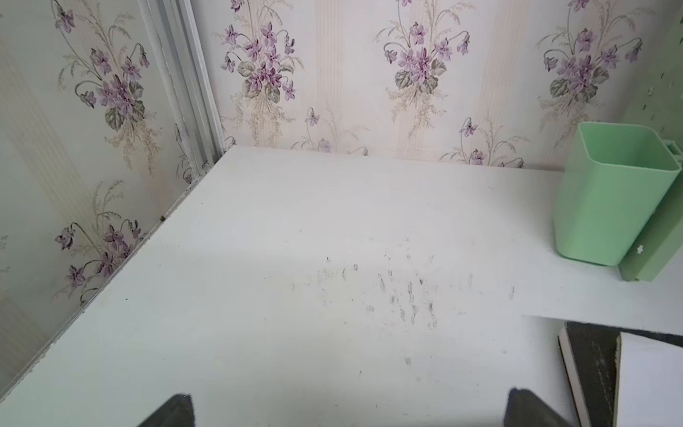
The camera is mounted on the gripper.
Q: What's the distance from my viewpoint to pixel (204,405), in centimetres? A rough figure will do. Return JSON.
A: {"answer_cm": 22}
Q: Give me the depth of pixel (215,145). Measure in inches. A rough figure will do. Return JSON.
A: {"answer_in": 21}
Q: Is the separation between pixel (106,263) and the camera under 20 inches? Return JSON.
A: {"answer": true}
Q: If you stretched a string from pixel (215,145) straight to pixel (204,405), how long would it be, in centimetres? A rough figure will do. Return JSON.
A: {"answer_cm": 39}
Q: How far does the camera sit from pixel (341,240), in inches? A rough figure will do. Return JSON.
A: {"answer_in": 14}
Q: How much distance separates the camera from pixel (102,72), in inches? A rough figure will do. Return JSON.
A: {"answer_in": 14}
